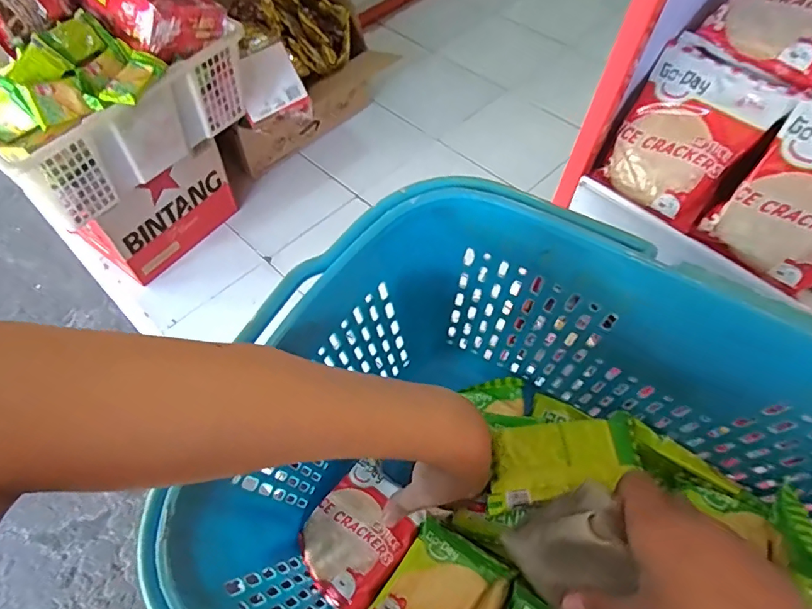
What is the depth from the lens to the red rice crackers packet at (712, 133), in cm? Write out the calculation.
Opposite edges: (738, 68), (650, 213)
True size parallel to the image plane ≈ 12.6 cm
Apparent size = sqrt((738 - 650)^2 + (213 - 68)^2) = 170 px
Focal length ≈ 490 px
Depth = focal length * true size / apparent size = 490 * 12.6 / 170 = 36.3 cm
